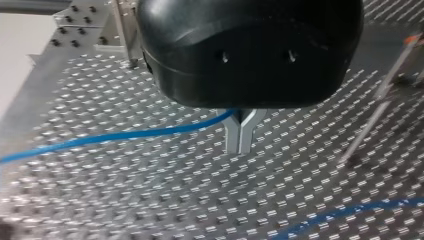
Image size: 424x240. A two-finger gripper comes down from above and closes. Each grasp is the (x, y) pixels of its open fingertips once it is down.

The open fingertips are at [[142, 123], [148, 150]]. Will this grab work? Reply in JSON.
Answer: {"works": true}

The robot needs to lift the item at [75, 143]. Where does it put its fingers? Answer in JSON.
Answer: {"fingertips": [[138, 127], [138, 147]]}

